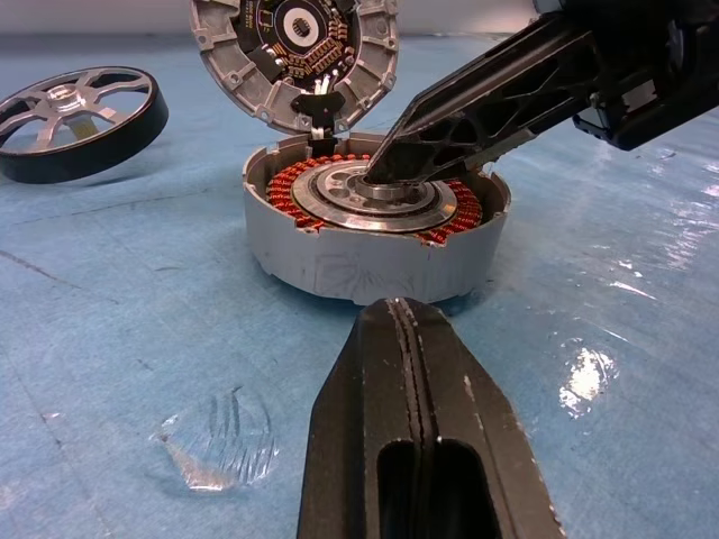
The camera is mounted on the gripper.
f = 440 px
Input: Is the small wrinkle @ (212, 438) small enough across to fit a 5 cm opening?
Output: yes
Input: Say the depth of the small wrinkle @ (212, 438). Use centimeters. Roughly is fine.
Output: ~10 cm
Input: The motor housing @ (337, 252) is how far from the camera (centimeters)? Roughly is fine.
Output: ~13 cm
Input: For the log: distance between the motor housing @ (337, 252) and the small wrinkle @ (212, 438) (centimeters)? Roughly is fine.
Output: ~6 cm
